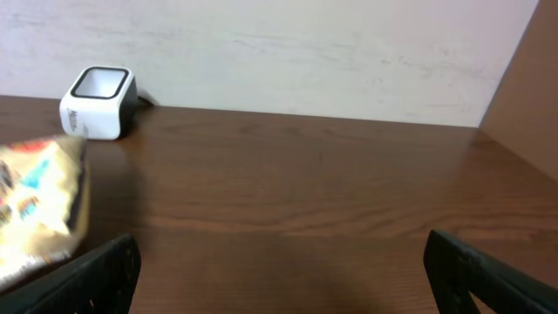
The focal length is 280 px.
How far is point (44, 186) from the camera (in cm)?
21.6
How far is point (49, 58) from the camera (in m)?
0.538
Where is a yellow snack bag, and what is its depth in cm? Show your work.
Location: (44, 169)
Edge pixels: (44, 139), (44, 265)
Apparent size = 265 - 139 = 126 px
Real size: about 10.2 cm
Distance = focal length * real size / apparent size = 280 * 10.2 / 126 = 22.7 cm
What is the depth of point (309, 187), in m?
0.409
